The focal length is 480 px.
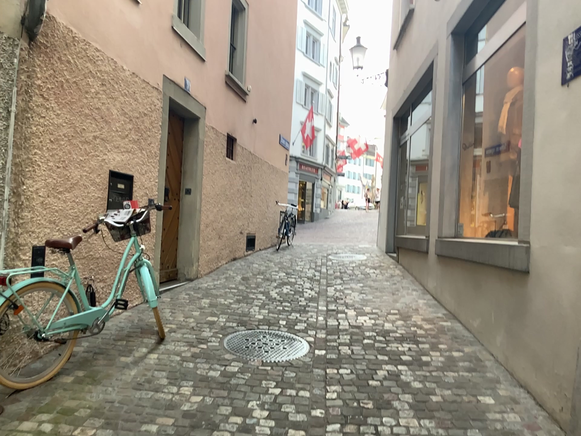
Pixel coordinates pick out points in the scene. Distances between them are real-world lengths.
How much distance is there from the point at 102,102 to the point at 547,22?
3308 millimetres

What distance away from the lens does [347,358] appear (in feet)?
11.9

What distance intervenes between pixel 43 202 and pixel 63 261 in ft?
1.40

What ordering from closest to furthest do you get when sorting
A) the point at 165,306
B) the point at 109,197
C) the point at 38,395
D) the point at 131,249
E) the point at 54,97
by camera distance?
the point at 38,395 → the point at 54,97 → the point at 131,249 → the point at 109,197 → the point at 165,306

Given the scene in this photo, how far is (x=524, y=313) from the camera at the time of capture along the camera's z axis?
10.6ft

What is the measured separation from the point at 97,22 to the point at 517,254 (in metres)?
3.61

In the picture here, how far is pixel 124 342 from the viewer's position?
3650 mm

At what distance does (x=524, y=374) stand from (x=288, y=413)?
1603mm

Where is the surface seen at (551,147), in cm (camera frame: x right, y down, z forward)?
(162, -43, 295)

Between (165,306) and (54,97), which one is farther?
(165,306)

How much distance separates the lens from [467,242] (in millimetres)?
4402

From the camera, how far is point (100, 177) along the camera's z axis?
3.99 metres

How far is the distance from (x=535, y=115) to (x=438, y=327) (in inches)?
82.1

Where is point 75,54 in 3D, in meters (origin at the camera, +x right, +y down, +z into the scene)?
(-1.55, -1.20, 3.56)

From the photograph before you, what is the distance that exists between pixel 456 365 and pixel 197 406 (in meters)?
1.88

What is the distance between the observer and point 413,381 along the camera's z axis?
322cm

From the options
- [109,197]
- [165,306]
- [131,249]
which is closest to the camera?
[131,249]

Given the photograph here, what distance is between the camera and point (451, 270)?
16.3 ft

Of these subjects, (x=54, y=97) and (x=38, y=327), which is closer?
(x=38, y=327)

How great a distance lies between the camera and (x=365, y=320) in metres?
4.64

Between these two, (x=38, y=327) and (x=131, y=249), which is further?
(x=131, y=249)

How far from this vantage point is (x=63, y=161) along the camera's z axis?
138 inches

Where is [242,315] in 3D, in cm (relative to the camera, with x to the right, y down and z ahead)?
(-41, 93, 464)
